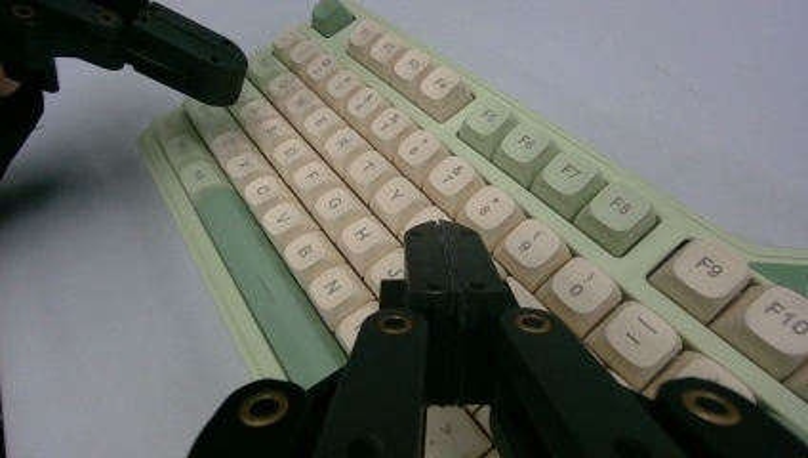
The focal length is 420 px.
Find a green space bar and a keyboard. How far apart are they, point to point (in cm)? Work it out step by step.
Green space bar: pixel (307, 348), depth ≈ 13.0 cm
Keyboard: pixel (366, 144), depth ≈ 17.0 cm
Difference across the image ≈ 7.4 cm
Depth difference = 17.0 - 13.0 = 4.0 cm
Distance = √(difference across the image² + depth difference²) = √(7.4² + 4.0²) = 8.4 cm
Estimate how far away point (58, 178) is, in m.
0.244
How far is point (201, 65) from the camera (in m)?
0.157
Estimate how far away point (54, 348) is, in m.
0.180
